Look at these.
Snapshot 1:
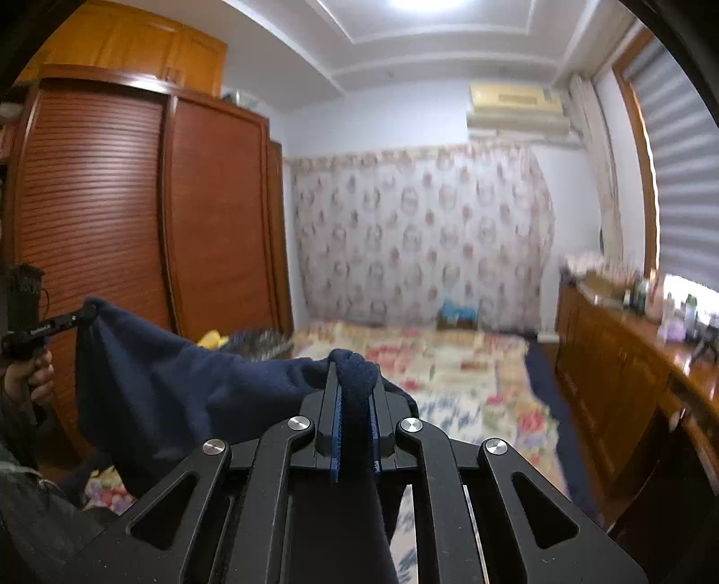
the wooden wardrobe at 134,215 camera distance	2.6 ft
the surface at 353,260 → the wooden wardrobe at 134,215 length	6.0 ft
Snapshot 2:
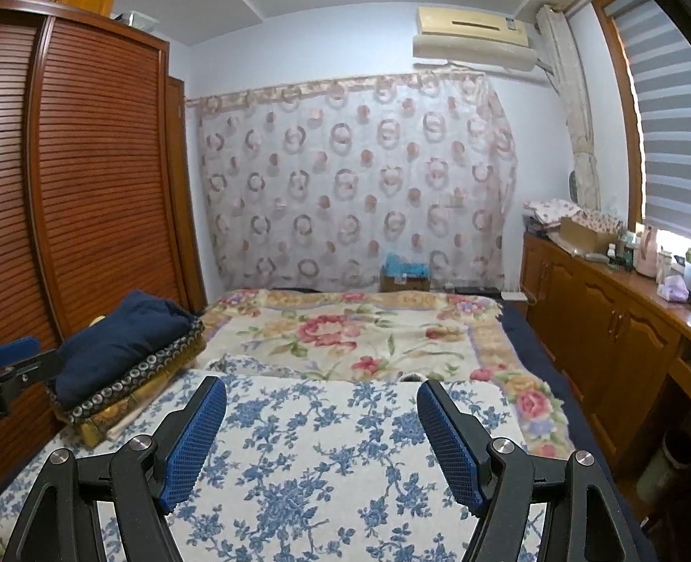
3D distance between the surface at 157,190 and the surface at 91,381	3.6 ft
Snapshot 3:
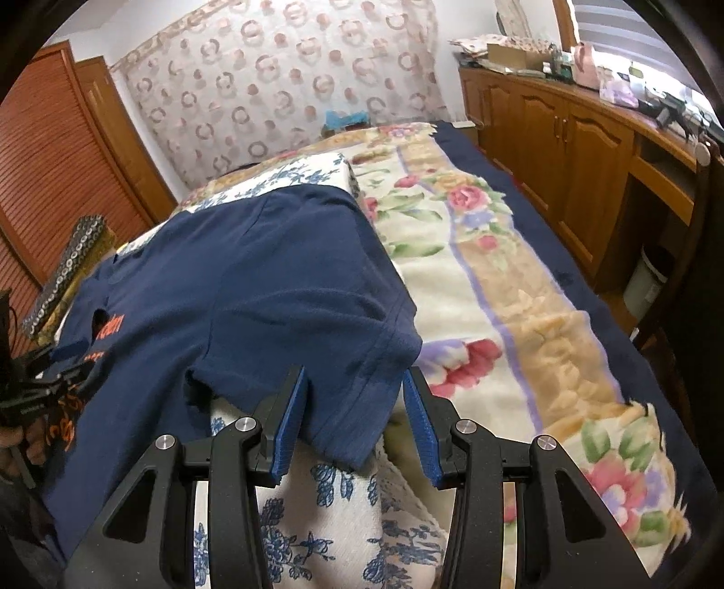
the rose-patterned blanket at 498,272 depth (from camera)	1.5 ft
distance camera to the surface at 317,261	0.5 ft
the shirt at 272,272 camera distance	0.6 ft
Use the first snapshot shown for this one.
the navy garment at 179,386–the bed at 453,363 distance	4.2 ft
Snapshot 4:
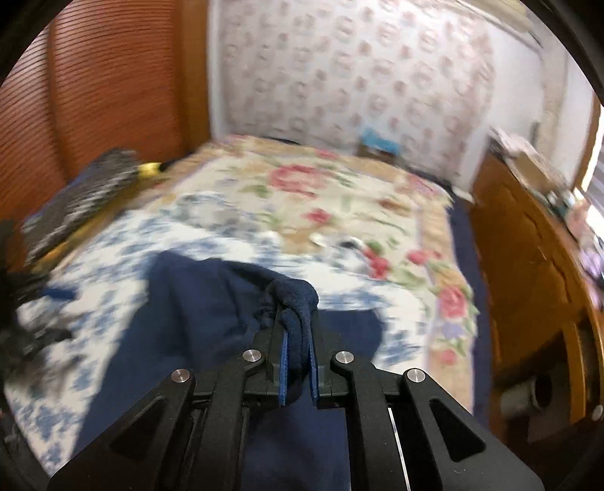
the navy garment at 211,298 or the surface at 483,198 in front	the navy garment at 211,298
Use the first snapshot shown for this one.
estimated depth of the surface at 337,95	6.7 ft
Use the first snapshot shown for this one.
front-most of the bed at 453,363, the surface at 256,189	the bed at 453,363
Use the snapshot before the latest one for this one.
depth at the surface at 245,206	0.8 ft
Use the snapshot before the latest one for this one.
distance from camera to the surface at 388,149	3.2 ft
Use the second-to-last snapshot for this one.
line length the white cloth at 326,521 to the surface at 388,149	3.7 ft
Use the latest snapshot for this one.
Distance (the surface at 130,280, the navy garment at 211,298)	0.5 ft
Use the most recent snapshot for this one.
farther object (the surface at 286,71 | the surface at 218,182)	the surface at 286,71
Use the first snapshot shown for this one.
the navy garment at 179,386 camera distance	0.5 ft
